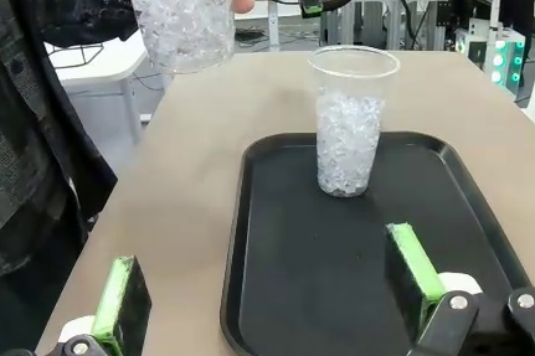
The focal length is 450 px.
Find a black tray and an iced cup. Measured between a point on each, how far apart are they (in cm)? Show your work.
Black tray: pixel (309, 307), depth ≈ 34.4 cm
Iced cup: pixel (344, 142), depth ≈ 43.6 cm
Difference across the image ≈ 13.8 cm
Depth difference = 43.6 - 34.4 = 9.2 cm
Straight-line distance = √(difference across the image² + depth difference²) = √(13.8² + 9.2²) = 16.6 cm
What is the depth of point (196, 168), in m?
0.546
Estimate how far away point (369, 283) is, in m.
0.361
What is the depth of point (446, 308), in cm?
9.0
